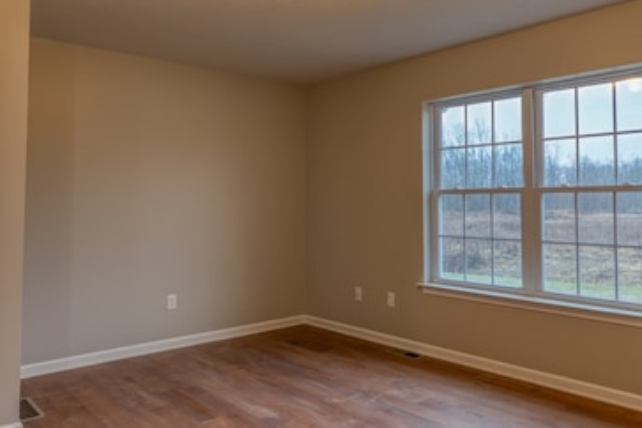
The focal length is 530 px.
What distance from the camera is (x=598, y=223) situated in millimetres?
3315

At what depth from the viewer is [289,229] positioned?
5424mm

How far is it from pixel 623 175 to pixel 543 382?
147 cm

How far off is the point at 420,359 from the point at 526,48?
2.48 metres

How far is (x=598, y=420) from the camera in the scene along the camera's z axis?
114 inches

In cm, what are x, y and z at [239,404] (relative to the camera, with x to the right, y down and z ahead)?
(-49, 118, 333)

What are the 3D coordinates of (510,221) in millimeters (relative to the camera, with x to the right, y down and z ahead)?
(1415, 58, 3821)

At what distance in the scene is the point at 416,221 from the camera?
4379 millimetres

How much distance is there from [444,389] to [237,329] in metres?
2.24

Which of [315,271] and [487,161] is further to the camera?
[315,271]

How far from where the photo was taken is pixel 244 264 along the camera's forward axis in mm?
5107

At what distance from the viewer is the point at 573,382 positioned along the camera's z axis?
3320 millimetres

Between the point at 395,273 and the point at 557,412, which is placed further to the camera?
the point at 395,273

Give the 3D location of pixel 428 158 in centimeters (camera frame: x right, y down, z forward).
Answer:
(92, -47, 436)

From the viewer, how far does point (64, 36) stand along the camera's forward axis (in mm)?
3952

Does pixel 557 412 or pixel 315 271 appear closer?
pixel 557 412

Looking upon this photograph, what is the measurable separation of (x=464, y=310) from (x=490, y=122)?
4.79 ft

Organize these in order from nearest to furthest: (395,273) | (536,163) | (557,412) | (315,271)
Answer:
(557,412), (536,163), (395,273), (315,271)

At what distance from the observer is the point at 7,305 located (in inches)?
115

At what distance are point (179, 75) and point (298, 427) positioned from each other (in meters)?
3.14

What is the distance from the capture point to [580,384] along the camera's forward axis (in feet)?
10.8

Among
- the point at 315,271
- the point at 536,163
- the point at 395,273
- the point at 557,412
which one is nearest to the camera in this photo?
the point at 557,412

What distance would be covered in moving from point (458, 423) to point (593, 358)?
1.03m
